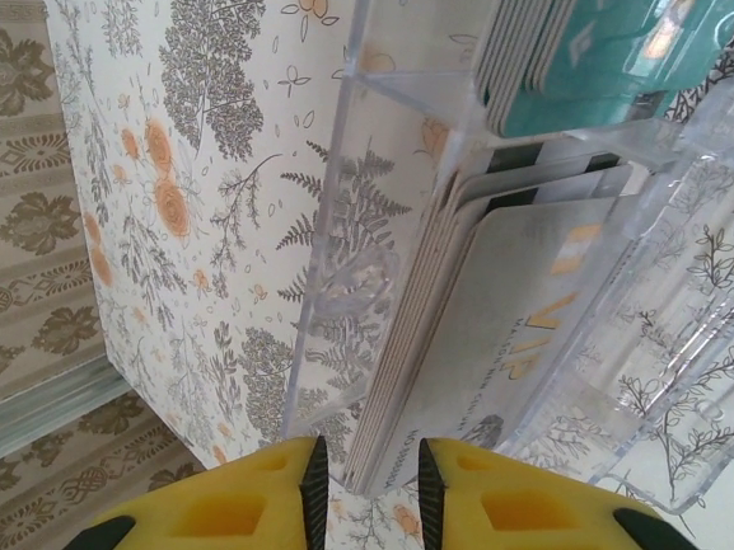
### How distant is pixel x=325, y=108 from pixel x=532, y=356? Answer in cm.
14.5 centimeters

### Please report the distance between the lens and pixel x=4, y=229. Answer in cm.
44.9 centimeters

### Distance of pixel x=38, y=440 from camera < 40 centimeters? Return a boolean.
false

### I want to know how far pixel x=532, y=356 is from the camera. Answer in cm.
12.0 centimeters

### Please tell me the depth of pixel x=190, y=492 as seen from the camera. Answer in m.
0.071 meters

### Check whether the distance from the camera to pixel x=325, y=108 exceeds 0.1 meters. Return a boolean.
true

